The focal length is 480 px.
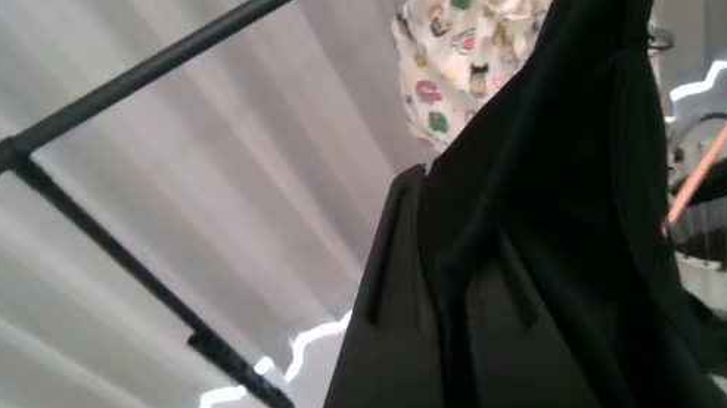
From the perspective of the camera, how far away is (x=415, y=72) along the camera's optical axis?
872mm

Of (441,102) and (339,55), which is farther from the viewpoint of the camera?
(339,55)

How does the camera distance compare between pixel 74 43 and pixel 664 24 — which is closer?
pixel 74 43

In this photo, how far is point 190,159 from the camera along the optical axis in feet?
3.99

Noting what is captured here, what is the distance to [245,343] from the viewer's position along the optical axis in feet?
5.14

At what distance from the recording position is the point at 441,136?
94.3 centimetres

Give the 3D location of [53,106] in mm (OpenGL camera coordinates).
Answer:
(-658, 208, -1044)

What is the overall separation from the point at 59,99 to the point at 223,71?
1.127 feet

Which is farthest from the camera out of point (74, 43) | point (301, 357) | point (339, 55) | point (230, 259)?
point (301, 357)

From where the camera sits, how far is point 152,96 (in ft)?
3.62

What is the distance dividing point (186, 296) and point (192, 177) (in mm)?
377

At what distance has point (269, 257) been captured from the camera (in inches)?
57.21

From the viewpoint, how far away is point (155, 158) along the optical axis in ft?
3.88

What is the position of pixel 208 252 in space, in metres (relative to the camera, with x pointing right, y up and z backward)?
(-0.431, -0.137, -1.367)

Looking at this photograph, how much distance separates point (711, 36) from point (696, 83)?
177mm

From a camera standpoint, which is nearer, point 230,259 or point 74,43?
point 74,43

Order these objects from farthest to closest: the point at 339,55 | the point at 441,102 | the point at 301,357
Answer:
the point at 301,357 > the point at 339,55 > the point at 441,102

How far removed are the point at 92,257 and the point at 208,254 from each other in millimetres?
282

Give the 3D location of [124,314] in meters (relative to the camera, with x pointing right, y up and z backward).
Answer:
(-0.669, -0.312, -1.381)

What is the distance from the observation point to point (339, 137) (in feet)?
4.44

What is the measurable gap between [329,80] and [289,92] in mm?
110

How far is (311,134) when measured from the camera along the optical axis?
131.4cm

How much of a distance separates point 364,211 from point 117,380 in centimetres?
89.8
